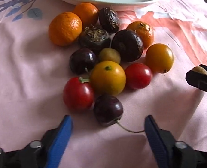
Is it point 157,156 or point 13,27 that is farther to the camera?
point 13,27

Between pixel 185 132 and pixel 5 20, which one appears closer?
pixel 185 132

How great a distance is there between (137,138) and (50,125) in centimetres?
8.7

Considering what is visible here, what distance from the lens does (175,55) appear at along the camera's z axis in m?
0.196

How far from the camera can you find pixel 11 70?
0.150 metres

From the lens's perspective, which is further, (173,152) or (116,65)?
(116,65)

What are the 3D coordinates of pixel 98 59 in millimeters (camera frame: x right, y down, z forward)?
(-5, -27, 156)

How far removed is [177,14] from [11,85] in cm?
33.5

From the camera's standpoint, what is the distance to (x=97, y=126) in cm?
13.2

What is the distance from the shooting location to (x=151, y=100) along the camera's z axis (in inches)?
6.13

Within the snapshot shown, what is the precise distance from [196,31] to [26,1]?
13.96 inches

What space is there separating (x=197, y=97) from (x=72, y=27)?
0.598ft

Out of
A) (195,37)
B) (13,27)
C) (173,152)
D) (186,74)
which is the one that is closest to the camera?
(173,152)

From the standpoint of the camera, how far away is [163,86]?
0.546 feet

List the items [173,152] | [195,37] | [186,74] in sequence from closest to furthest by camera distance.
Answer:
[173,152], [186,74], [195,37]

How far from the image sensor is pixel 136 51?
15.7cm

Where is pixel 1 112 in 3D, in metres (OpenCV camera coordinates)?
(-0.112, 0.032, 0.125)

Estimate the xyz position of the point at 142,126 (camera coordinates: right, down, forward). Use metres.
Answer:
(0.040, 0.044, 0.138)

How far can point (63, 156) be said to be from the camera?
0.114 meters

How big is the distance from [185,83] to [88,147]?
0.490ft

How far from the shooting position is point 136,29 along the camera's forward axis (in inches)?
6.46

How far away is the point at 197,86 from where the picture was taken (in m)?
0.137
